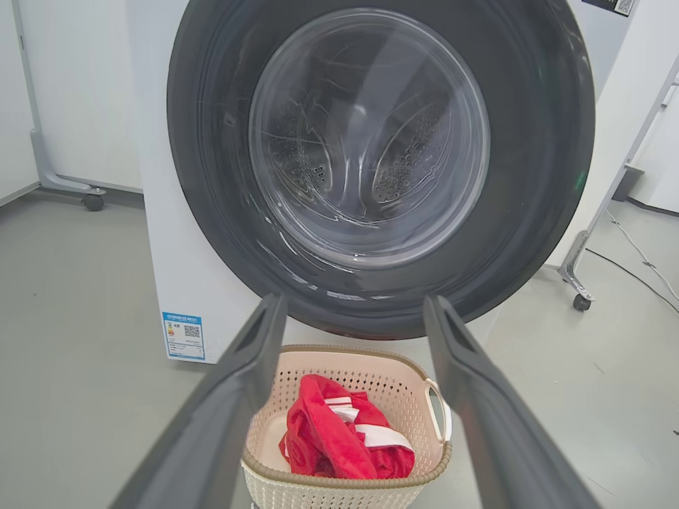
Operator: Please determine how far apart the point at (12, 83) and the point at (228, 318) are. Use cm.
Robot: 98.0cm
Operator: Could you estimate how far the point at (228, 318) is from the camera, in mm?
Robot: 607mm
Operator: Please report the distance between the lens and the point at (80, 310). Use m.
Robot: 0.781m
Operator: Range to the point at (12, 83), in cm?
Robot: 97.1cm
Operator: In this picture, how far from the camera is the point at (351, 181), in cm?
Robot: 52.7cm
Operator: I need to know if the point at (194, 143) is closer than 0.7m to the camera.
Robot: yes
